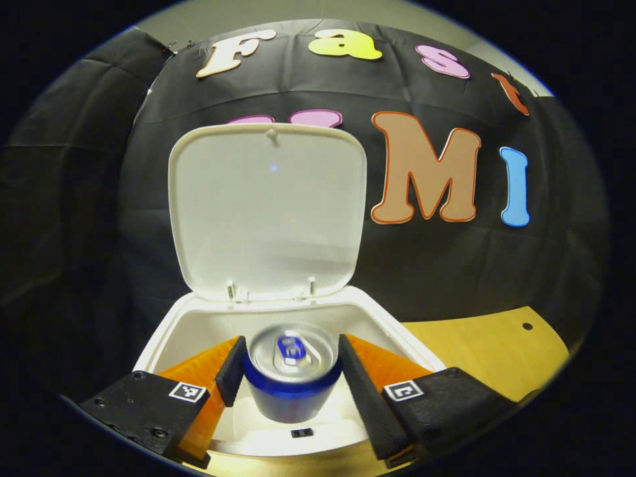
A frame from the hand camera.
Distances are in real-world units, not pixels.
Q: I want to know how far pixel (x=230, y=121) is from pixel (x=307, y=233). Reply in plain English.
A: The segment joining pixel (x=230, y=121) and pixel (x=307, y=233) has a length of 0.464 metres.
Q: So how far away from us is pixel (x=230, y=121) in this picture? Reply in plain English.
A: The camera sees pixel (x=230, y=121) at a depth of 0.435 metres.
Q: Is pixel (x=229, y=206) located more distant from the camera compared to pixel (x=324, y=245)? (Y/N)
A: N
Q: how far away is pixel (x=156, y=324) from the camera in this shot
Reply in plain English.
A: The estimated depth of pixel (x=156, y=324) from the camera is 0.586 metres.
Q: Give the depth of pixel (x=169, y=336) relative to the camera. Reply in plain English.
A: Along the camera's viewing axis, pixel (x=169, y=336) is 0.127 metres out.
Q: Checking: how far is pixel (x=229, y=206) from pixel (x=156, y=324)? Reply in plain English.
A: Pixel (x=156, y=324) lies at a distance from pixel (x=229, y=206) of about 0.814 metres.
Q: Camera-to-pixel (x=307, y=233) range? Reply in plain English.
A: The distance from the camera to pixel (x=307, y=233) comes out to 0.206 metres.
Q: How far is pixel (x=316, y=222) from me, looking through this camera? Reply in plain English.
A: Pixel (x=316, y=222) sits 0.204 metres from the camera.
